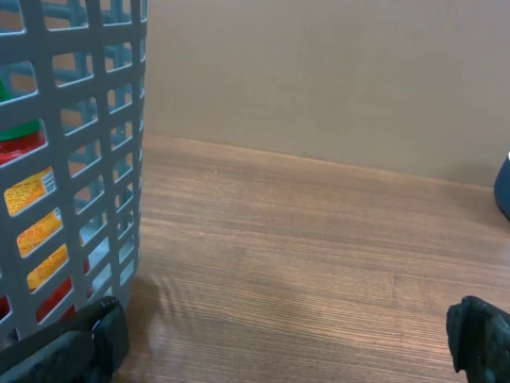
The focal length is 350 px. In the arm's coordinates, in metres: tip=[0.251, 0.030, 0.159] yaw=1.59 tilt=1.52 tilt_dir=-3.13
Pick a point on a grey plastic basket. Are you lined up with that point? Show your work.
Grey plastic basket: pixel (87, 32)
Where the gripper would land if it went straight down: below the image
Gap right in the image: about -0.101 m
Gap up in the image: about 0.107 m
Image right, in the arm's axes = (cos(yaw), sin(yaw)) = (cos(1.59), sin(1.59)) = (-0.019, 1.000)
Image up, in the arm's axes = (-sin(yaw), cos(yaw)) = (-1.000, -0.019)
Move = gap right * image right + gap up * image up = -0.101 * (-0.019, 1.000) + 0.107 * (-1.000, -0.019) = (-0.105, -0.103) m
Goal = tip + move = (0.251, 0.030) + (-0.105, -0.103) = (0.146, -0.073) m
Length of the move = sqrt((-0.105)^2 + (-0.103)^2) = 0.147 m
Lined up (within 0.02 m)? 0.147 >= 0.02, so no
